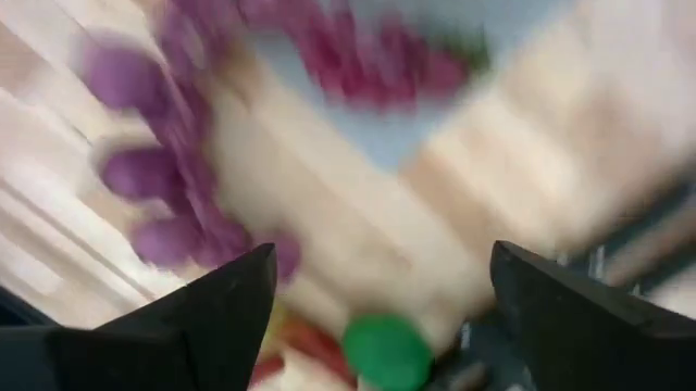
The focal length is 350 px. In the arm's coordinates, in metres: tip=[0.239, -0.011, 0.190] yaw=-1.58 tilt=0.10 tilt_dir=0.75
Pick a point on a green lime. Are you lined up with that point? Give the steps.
Green lime: at (387, 354)
Going straight down, the gripper lands at: (377, 153)
Error right in the picture ≈ 0.014 m
Error up in the picture ≈ -0.168 m
Picture right, in the arm's axes = (cos(yaw), sin(yaw)) = (cos(-1.58), sin(-1.58)) = (-0.009, -1.000)
Picture up, in the arm's axes = (-sin(yaw), cos(yaw)) = (1.000, -0.009)
Move = error right × picture right + error up × picture up = 0.014 × (-0.009, -1.000) + (-0.168) × (1.000, -0.009) = (-0.168, -0.012) m
Target = tip + move = (0.239, -0.011) + (-0.168, -0.012) = (0.071, -0.023) m
Distance to move = √((-0.168)² + (-0.012)²) = 0.168 m
Lined up (within 0.02 m)? 0.168 ≥ 0.02, so no
